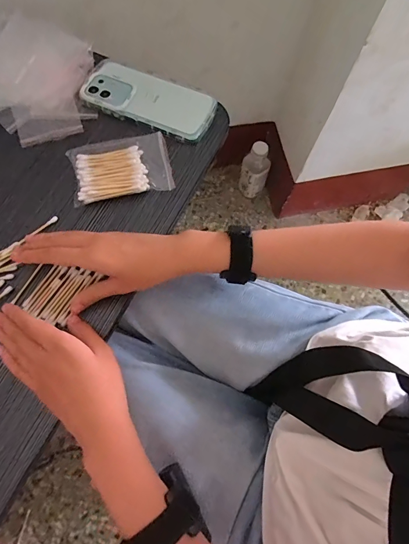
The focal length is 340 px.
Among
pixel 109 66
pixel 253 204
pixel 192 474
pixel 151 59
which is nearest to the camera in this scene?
pixel 192 474

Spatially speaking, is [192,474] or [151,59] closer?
[192,474]

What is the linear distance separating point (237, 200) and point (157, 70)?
0.404 m

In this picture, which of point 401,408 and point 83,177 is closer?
point 401,408

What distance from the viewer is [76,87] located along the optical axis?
0.443 meters

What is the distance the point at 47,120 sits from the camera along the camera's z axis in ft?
1.398

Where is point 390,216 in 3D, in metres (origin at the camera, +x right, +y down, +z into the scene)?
(0.519, -0.156, 0.958)

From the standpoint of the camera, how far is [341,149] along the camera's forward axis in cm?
72.0

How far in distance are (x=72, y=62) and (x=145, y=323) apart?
0.359 meters

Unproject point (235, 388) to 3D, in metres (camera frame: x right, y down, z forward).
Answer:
(0.039, 0.147, 0.433)

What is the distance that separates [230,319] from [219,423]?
0.381 ft

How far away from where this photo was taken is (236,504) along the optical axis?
13.42 inches

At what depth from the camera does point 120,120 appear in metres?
0.434

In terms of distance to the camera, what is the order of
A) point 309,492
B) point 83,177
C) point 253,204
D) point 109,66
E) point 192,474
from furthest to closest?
point 253,204
point 109,66
point 83,177
point 192,474
point 309,492

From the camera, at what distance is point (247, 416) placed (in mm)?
404

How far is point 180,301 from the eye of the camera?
0.390 m

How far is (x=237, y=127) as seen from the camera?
2.767ft

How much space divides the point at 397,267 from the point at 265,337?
156mm

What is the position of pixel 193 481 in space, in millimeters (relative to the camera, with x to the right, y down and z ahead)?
(-11, 211, 346)

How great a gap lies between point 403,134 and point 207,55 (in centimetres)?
42.9

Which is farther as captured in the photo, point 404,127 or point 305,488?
point 404,127

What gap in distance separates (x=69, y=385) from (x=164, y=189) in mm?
230

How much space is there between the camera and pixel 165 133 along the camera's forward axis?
425 millimetres
